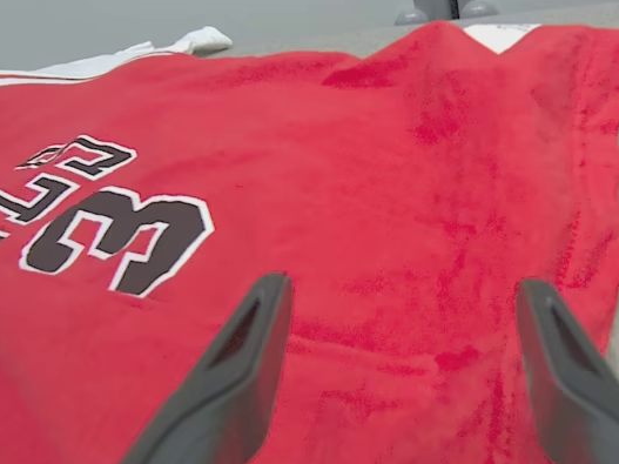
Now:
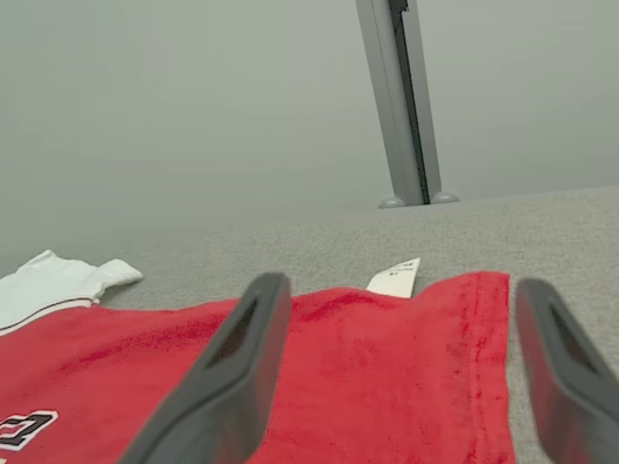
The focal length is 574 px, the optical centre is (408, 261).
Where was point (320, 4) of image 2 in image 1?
out of view
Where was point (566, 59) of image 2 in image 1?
out of view
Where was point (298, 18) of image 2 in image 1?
out of view
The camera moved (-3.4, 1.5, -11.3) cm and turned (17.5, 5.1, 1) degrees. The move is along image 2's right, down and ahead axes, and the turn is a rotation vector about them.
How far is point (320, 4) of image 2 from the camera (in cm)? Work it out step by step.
Same point in image 1: out of view, so can't triangulate
Depth ≈ 64.5 cm
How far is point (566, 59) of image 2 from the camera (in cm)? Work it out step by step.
Same point in image 1: out of view, so can't triangulate
Depth ≈ 63.9 cm
